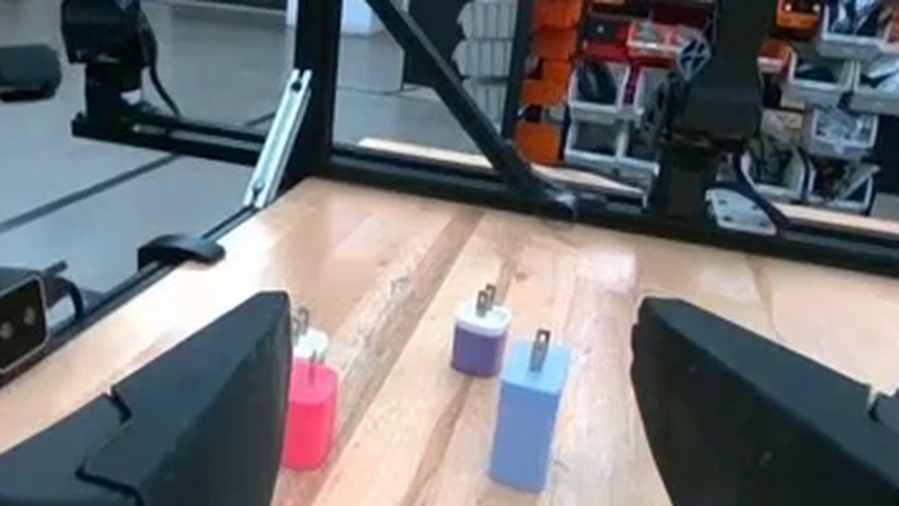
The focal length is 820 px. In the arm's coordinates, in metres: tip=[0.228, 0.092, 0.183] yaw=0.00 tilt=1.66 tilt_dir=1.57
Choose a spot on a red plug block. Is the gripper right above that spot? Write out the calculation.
Red plug block: at (311, 394)
Spot straight below the gripper: below the image
Offset right in the image ≈ -0.030 m
Offset up in the image ≈ 0.245 m
Image right, in the arm's axes = (cos(yaw), sin(yaw)) = (cos(0.00), sin(0.00)) = (1.000, 0.000)
Image up, in the arm's axes = (-sin(yaw), cos(yaw)) = (0.000, 1.000)
Move = offset right × image right + offset up × image up = -0.030 × (1.000, 0.000) + 0.245 × (0.000, 1.000) = (-0.030, 0.245) m
Target = tip + move = (0.228, 0.092) + (-0.030, 0.245) = (0.198, 0.337) m
Length of the move = √((-0.030)² + 0.245²) = 0.247 m
Lined up (within 0.02 m)? 0.247 ≥ 0.02, so no
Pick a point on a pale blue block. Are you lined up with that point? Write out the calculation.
Pale blue block: at (529, 389)
Spot straight below the gripper: below the image
Offset right in the image ≈ 0.070 m
Offset up in the image ≈ 0.235 m
Image right, in the arm's axes = (cos(yaw), sin(yaw)) = (cos(0.00), sin(0.00)) = (1.000, 0.000)
Image up, in the arm's axes = (-sin(yaw), cos(yaw)) = (0.000, 1.000)
Move = offset right × image right + offset up × image up = 0.070 × (1.000, 0.000) + 0.235 × (0.000, 1.000) = (0.070, 0.235) m
Target = tip + move = (0.228, 0.092) + (0.070, 0.235) = (0.298, 0.327) m
Length of the move = √(0.070² + 0.235²) = 0.245 m
Lined up (within 0.02 m)? 0.245 ≥ 0.02, so no
